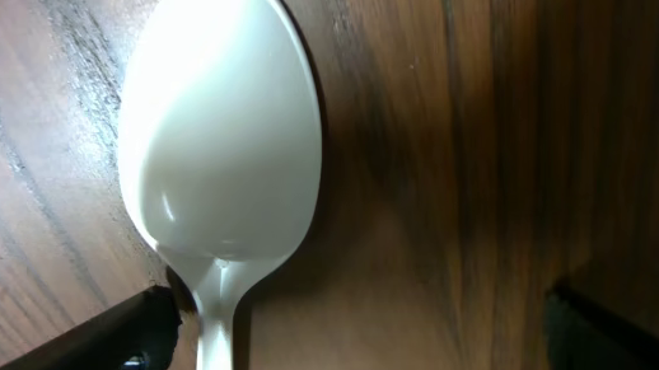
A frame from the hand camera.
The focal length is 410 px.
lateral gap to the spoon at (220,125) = left: 2 centimeters
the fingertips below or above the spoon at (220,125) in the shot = below
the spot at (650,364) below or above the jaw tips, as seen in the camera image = below
